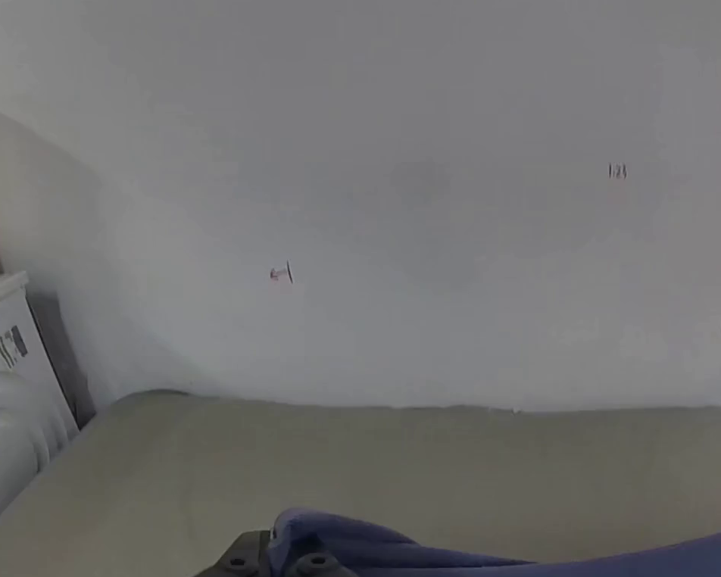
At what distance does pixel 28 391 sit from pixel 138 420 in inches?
11.48

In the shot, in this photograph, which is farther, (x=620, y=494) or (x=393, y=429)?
(x=393, y=429)

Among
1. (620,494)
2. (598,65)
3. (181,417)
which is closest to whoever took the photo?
(620,494)

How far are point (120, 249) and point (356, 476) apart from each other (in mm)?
692

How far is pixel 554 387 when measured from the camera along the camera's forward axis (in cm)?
83.8

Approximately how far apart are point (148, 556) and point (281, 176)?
2.200 feet

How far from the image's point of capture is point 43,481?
0.576m

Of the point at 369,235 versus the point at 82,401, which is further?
the point at 82,401

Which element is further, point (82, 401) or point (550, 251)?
point (82, 401)

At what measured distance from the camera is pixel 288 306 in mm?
851

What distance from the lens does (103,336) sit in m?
0.938

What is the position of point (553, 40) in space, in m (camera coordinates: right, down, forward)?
(0.343, -0.431, 0.633)

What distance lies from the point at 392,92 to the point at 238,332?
0.569 m

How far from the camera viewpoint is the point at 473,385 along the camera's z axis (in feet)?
2.817

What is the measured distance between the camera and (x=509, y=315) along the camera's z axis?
2.635 feet

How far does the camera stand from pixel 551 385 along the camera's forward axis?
83.7cm

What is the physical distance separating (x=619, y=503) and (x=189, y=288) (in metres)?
0.898

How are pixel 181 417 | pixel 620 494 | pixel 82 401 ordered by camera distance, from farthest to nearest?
pixel 82 401
pixel 181 417
pixel 620 494

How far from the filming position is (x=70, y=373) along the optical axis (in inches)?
39.34

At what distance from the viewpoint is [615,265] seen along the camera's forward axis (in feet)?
2.444

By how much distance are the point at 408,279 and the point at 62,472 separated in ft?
2.461

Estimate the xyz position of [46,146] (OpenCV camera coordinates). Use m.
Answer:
(-0.693, -0.361, 0.780)

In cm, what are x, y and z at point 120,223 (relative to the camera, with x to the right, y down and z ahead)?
(-51.1, -15.9, 83.0)
